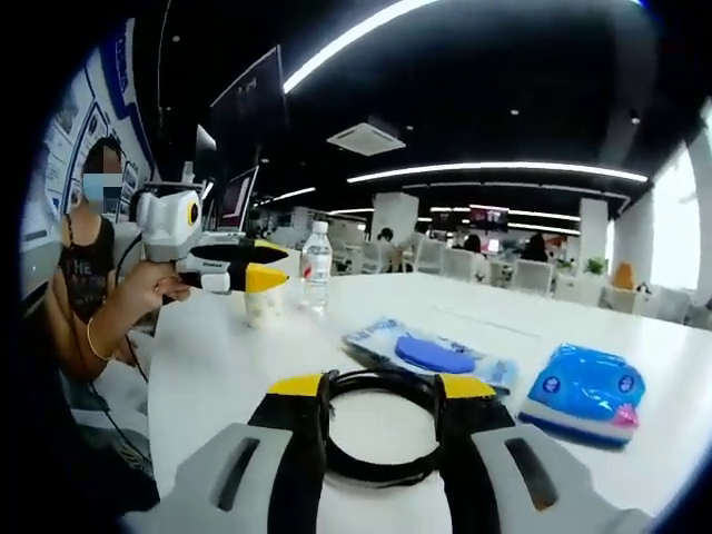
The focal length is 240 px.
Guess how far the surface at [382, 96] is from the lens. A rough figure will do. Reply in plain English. The surface at [382, 96] lies at roughly 2483 millimeters from the camera.
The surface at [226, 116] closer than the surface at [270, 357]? No.
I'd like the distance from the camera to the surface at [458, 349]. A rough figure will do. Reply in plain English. Looking through the camera, the surface at [458, 349] is about 304 millimeters away.
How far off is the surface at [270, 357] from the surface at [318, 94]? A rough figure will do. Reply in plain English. Measured point to point, the surface at [318, 94] and the surface at [270, 357] are 3388 millimeters apart.
